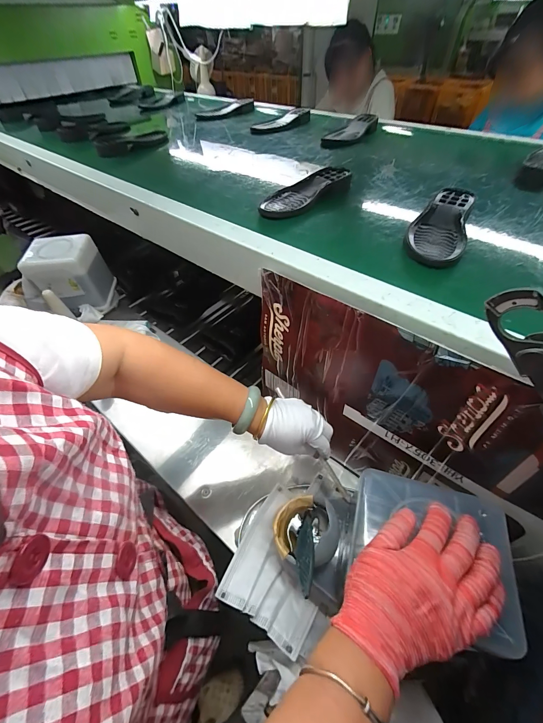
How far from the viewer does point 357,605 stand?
0.826ft

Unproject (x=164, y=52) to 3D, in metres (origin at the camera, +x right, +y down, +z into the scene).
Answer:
(-0.520, -1.499, 1.456)

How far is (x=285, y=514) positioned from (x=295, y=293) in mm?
310

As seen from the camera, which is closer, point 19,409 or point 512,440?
point 19,409

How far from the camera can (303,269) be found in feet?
1.266

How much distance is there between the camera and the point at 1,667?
0.147 m

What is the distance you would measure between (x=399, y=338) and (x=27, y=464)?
32.3 cm

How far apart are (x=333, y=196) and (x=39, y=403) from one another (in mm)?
574

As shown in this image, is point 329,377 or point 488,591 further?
point 329,377

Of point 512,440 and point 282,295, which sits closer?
point 512,440

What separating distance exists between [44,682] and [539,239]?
699 mm

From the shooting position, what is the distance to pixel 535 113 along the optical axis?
3.453 feet

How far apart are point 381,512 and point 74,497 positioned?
292mm

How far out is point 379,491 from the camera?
0.342 metres

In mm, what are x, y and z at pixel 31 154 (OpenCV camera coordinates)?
(-603, -521, 755)

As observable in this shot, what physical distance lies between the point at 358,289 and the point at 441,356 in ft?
0.390

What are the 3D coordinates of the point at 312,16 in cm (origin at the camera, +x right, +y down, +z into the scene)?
(14.6, -122.1, 106.1)

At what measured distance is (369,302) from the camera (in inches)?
13.64

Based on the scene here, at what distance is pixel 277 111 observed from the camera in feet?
3.259

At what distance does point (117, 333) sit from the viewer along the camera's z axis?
0.354 metres

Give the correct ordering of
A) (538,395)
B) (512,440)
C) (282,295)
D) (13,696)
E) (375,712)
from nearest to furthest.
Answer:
(13,696) → (375,712) → (538,395) → (512,440) → (282,295)

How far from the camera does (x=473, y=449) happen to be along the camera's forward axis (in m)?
0.333

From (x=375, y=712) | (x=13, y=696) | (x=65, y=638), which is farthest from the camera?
(x=375, y=712)
